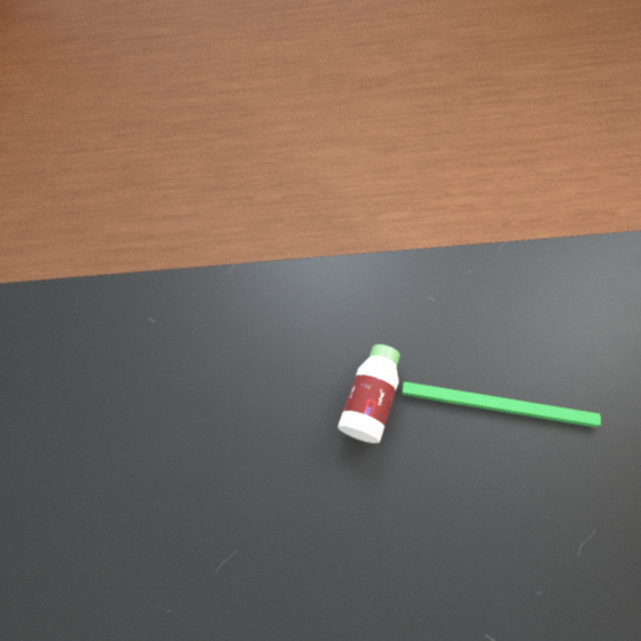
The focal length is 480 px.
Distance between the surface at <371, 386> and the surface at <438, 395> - 7.8cm
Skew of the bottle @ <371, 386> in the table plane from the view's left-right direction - 70°
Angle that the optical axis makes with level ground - 63°
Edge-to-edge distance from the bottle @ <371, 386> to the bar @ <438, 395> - 0.9cm
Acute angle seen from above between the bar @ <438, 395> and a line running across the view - 11°
